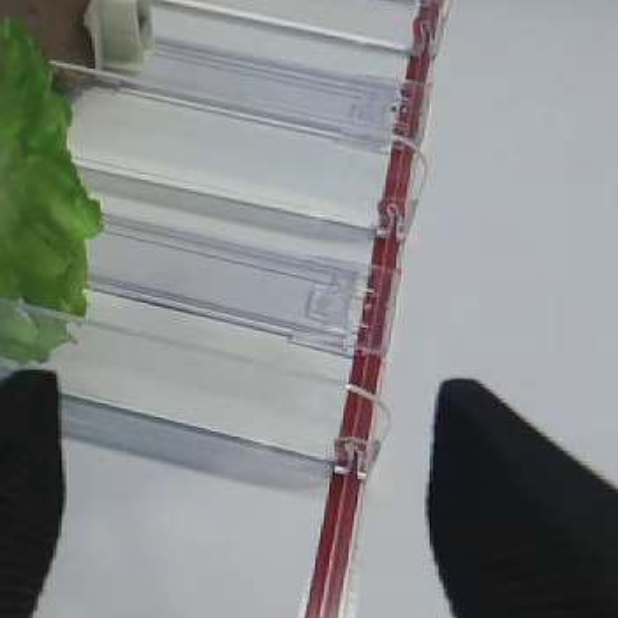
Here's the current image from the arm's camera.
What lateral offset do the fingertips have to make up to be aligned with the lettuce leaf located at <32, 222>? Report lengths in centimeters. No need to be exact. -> left 7 cm
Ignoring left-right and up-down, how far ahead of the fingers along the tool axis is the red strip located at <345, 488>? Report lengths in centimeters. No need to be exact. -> roughly 14 cm
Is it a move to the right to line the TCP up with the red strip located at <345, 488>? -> yes
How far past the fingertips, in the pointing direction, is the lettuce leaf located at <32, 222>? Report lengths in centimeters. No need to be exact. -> roughly 15 cm
